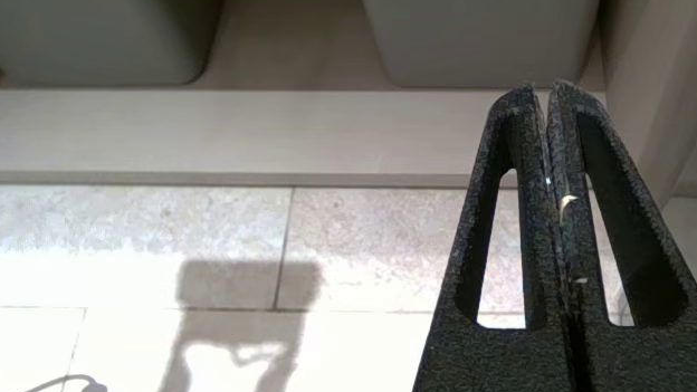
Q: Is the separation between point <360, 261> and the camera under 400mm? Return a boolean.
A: false
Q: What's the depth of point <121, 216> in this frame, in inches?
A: 35.1in, roughly.
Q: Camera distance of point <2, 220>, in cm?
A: Somewhere near 91.2cm.
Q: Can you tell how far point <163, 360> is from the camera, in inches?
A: 31.9in or so.
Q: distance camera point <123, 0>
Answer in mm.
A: About 756mm from the camera.
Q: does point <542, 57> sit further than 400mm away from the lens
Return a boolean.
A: true
